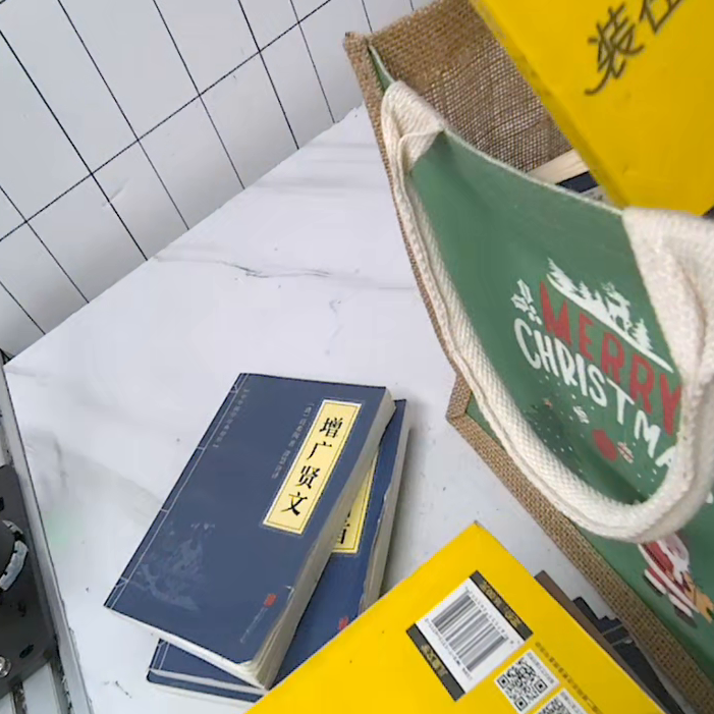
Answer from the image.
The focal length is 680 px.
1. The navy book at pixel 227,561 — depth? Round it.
Looks like 41 cm.
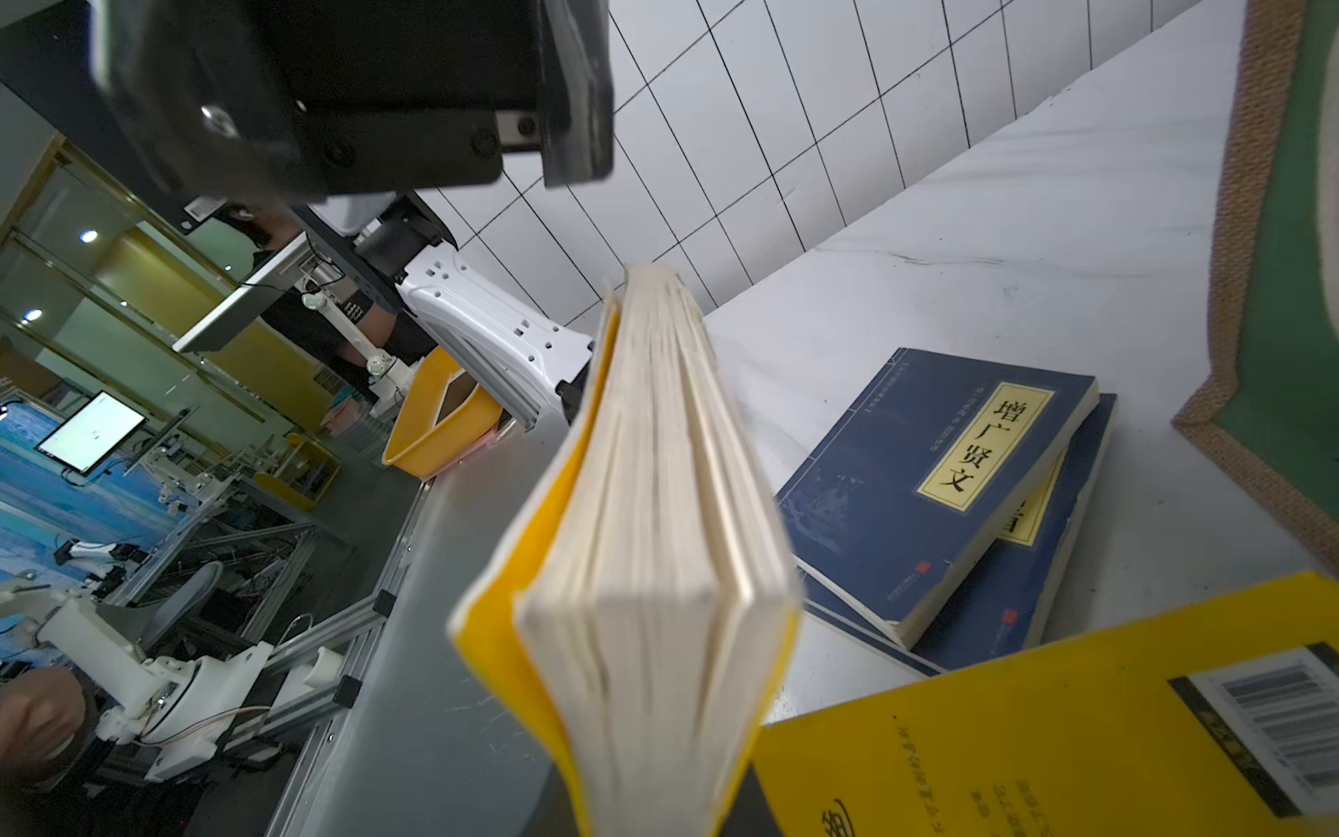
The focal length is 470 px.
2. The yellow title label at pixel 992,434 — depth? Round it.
Looks like 29 cm.
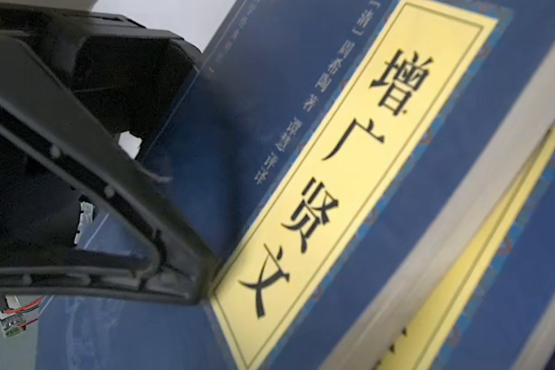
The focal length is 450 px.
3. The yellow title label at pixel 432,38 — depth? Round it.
Looks like 11 cm.
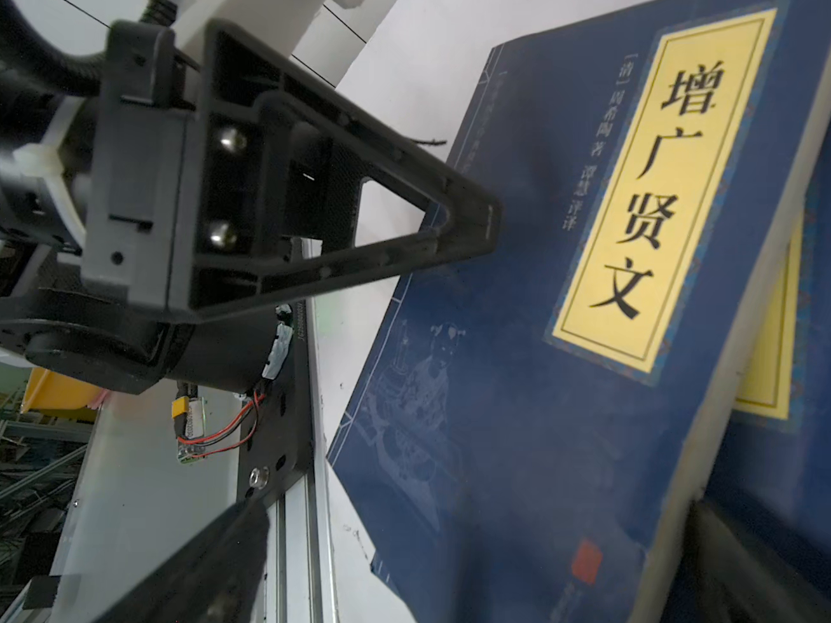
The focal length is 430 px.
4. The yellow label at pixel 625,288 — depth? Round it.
Looks like 11 cm.
